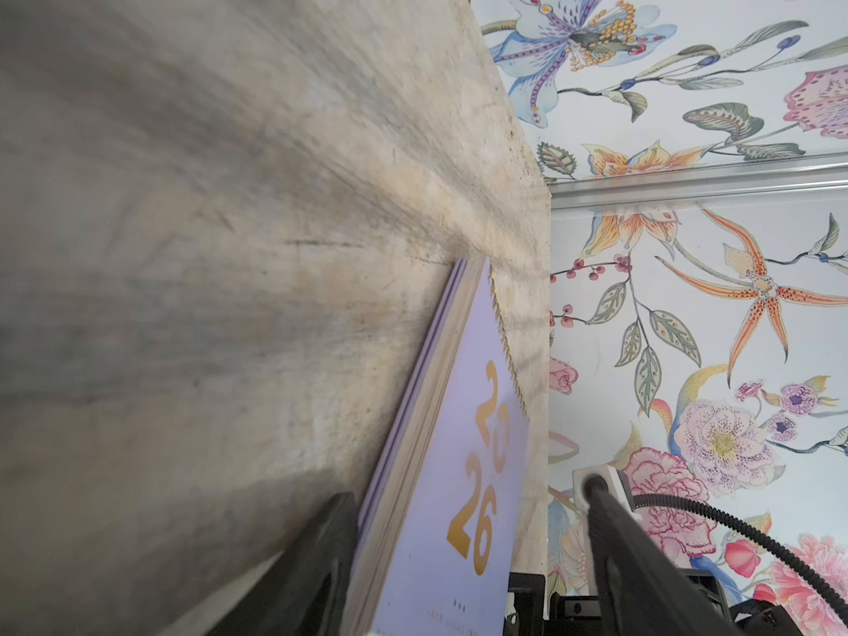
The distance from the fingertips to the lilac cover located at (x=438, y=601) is fifty-two millimetres.
